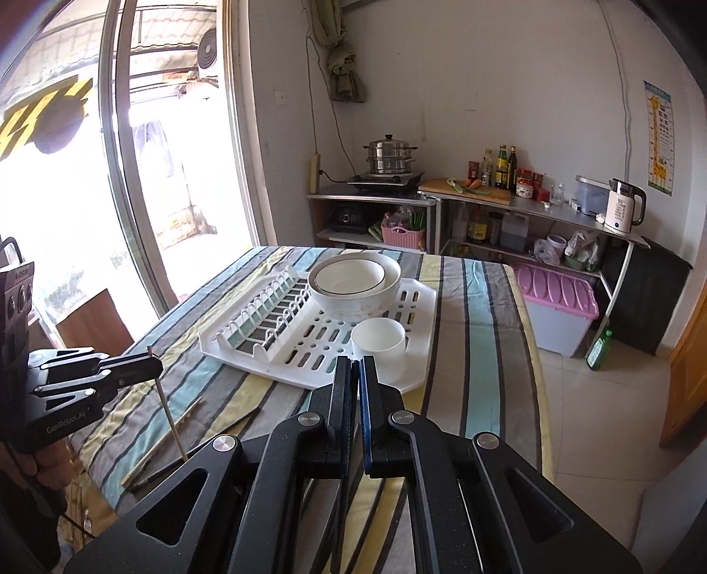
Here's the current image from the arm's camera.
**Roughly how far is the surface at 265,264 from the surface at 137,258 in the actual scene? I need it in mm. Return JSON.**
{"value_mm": 693}

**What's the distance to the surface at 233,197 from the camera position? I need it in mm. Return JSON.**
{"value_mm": 1350}

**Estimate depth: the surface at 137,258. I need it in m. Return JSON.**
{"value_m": 0.87}

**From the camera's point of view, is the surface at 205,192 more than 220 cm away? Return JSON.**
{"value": true}

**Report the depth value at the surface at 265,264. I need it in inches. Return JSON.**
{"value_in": 28}

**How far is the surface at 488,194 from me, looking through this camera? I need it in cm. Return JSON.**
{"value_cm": 108}

